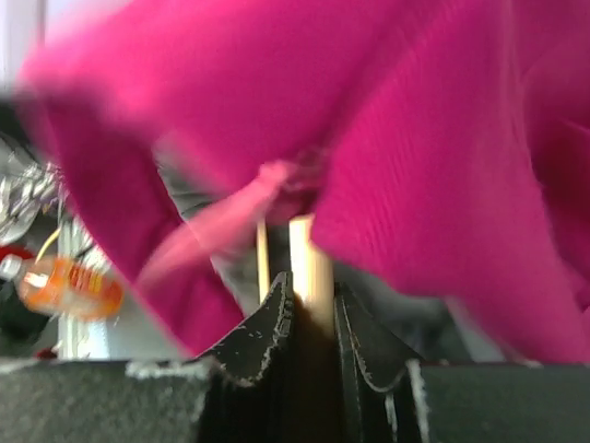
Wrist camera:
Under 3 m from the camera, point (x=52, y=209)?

Yes.

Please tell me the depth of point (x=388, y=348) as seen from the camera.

Approximately 0.08 m.

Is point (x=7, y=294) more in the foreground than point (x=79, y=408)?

No.

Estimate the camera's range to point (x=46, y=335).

Approximately 2.33 m.

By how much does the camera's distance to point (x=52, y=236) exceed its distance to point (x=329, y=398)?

Approximately 1.11 m.

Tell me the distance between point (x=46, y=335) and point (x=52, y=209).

Approximately 1.38 m.

